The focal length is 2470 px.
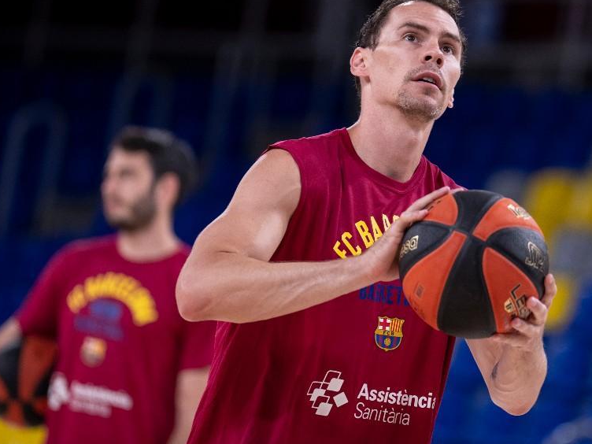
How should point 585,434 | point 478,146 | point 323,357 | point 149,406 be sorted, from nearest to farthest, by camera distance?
point 323,357 < point 149,406 < point 585,434 < point 478,146

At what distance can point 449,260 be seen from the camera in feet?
17.2

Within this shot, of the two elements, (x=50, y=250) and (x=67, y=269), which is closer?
(x=67, y=269)

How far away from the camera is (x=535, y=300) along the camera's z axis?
209 inches

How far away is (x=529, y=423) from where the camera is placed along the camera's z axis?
1611cm

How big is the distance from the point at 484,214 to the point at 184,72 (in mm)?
22797

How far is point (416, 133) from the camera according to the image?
19.9ft

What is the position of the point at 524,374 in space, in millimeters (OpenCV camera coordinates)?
(568, 379, 6126)

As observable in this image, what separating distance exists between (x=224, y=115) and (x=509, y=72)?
3.07 metres

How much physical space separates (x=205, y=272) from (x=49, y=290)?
4.25m

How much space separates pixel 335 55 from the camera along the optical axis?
25.5 m

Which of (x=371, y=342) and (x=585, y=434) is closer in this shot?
(x=371, y=342)

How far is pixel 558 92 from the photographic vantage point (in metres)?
22.2

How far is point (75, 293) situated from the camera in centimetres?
943

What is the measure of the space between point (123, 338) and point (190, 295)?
12.4 feet

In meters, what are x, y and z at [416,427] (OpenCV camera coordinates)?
(0.29, 0.50, 5.98)

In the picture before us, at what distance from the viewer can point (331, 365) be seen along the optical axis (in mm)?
5783

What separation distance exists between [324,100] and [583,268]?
6020mm

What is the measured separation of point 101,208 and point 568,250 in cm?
585

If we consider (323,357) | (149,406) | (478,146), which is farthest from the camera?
(478,146)

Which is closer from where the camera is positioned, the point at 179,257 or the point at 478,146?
the point at 179,257

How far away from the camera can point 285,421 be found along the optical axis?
5726 millimetres

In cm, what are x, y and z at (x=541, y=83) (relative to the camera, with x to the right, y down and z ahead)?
(242, -136, 2430)
